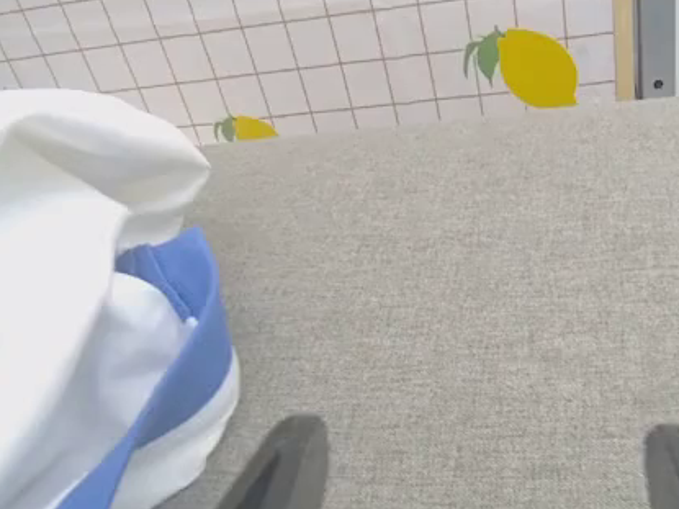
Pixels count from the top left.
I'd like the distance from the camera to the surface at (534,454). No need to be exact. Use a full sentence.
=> The distance between the camera and the surface at (534,454) comes out to 19 cm.
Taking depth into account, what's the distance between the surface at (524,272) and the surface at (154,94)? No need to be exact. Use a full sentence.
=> In the real scene, the surface at (524,272) and the surface at (154,94) are separated by 84 cm, point to point.
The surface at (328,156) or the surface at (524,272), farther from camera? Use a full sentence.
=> Between the surface at (328,156) and the surface at (524,272), the greater distance from the camera belongs to the surface at (328,156).
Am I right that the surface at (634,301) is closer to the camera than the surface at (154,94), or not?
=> Yep
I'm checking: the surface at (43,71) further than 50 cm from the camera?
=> Yep
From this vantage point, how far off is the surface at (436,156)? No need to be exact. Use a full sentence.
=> The depth of the surface at (436,156) is 36 cm.
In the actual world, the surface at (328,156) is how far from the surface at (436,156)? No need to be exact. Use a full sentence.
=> Between the surface at (328,156) and the surface at (436,156), the distance is 6 cm.
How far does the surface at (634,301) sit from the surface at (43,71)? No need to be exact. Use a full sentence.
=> The Euclidean distance from the surface at (43,71) to the surface at (634,301) measures 95 cm.
